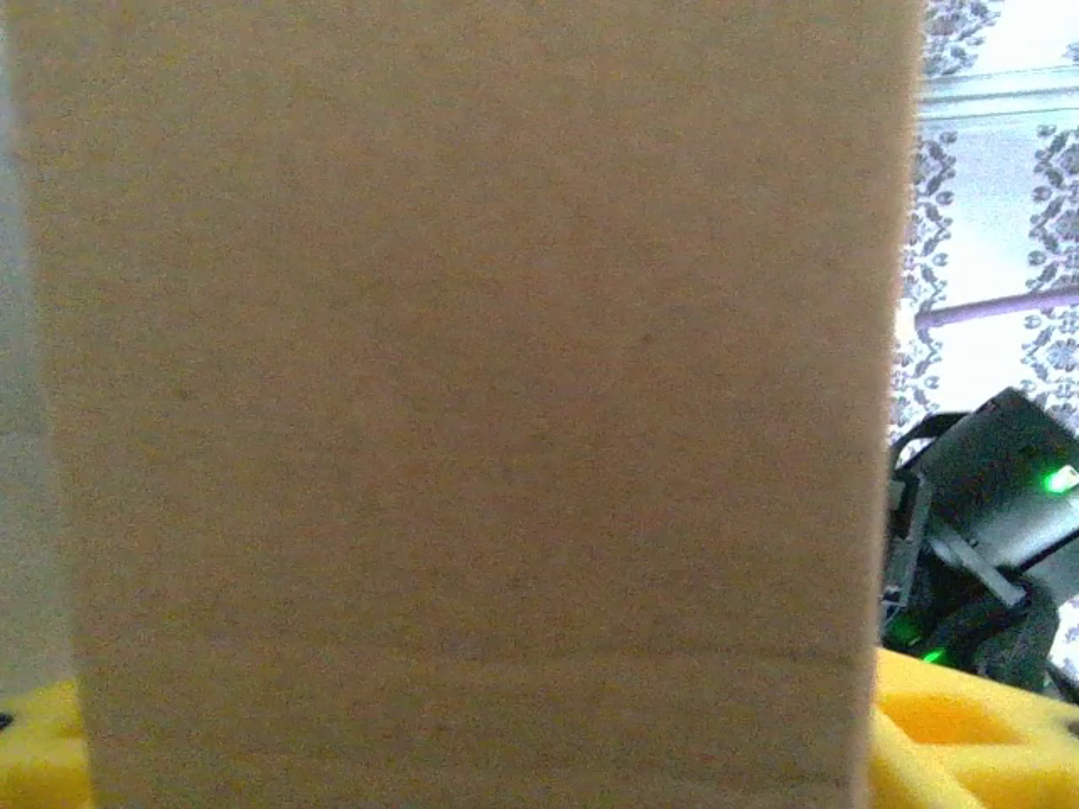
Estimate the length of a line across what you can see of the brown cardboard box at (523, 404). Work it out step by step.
Actual size ≈ 6.5 cm
Opposite edges: (51, 404), (882, 404)
Apparent size = 882 − 51 = 831 px
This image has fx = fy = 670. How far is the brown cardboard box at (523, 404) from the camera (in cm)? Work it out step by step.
Depth = focal length × actual size / apparent size = 670 × 6.5 / 831 = 5.2 cm
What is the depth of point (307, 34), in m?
0.046
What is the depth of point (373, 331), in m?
0.050
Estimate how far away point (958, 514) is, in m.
0.248
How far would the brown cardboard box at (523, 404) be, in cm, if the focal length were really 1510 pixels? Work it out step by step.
Depth = focal length × actual size / apparent size = 1510 × 6.5 / 831 = 11.8 cm
